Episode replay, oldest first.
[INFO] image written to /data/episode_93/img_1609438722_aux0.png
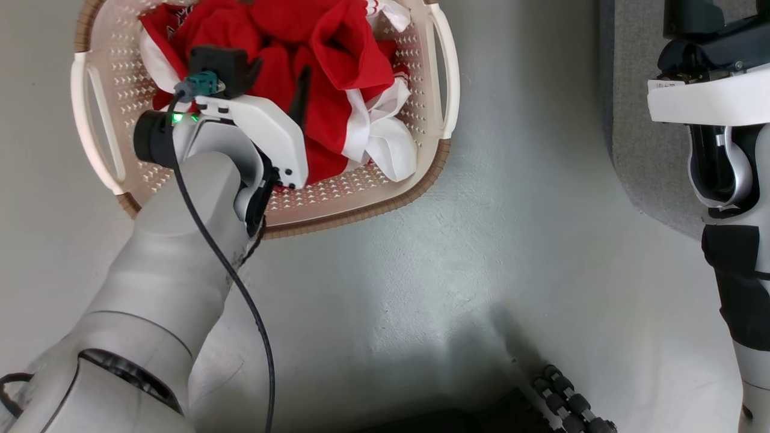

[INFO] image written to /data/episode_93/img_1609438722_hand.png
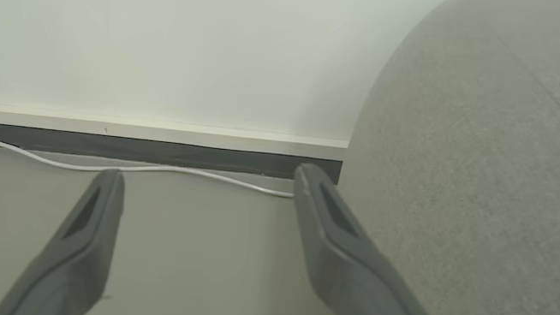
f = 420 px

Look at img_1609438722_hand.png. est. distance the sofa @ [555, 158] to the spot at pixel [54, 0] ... 499mm
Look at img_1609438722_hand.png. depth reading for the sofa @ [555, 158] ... 172mm
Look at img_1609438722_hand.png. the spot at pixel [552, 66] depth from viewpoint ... 203mm
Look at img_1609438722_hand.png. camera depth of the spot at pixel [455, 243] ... 199mm
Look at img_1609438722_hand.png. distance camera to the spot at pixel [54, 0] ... 457mm
